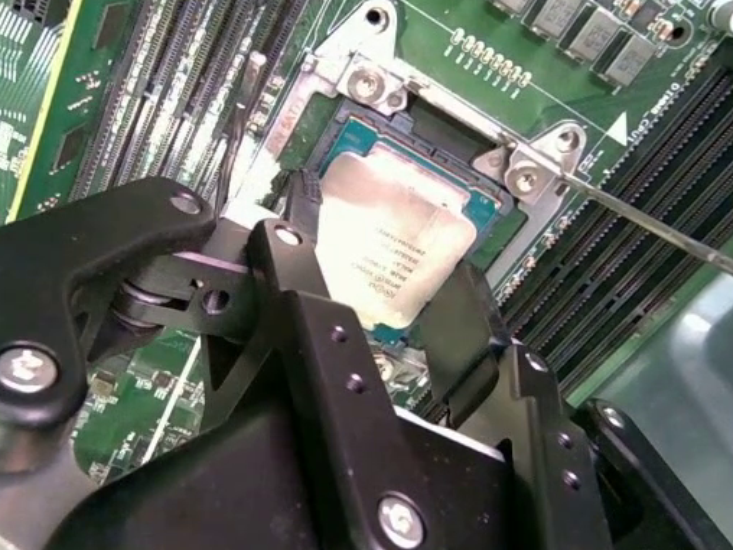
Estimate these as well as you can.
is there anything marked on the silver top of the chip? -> yes, it has several lines of small printed text.
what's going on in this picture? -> a black robotic gripper is positioned around a silver-topped processor at its socket on a green circuit board, with rows of long slots on both sides.
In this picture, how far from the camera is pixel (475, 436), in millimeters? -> approx. 111mm
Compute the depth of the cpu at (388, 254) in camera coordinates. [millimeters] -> approx. 153mm
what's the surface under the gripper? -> a green circuit board
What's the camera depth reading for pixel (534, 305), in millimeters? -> approx. 169mm
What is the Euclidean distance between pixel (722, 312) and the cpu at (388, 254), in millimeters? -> approx. 96mm
